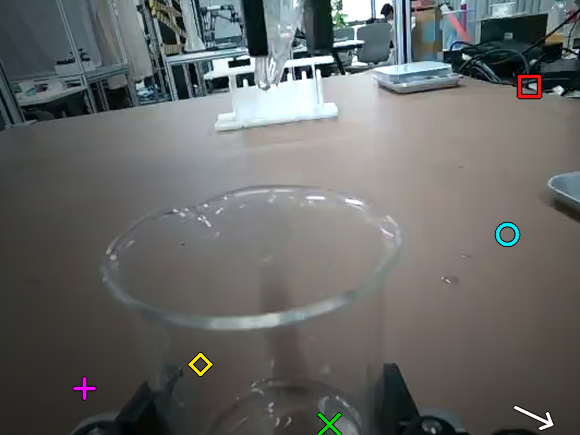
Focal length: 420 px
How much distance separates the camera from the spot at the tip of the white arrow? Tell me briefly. I'd estimate 156 millimetres.
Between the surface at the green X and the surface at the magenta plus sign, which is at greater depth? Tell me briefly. Farther: the surface at the magenta plus sign
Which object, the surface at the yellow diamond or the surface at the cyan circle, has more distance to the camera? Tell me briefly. Probably the surface at the cyan circle.
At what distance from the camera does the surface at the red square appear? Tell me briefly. Roughly 804 millimetres from the viewpoint.
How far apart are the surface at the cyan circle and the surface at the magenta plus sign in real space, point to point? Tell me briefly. The distance is about 279 millimetres.
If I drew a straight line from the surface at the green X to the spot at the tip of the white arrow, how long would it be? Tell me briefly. It's about 87 millimetres.
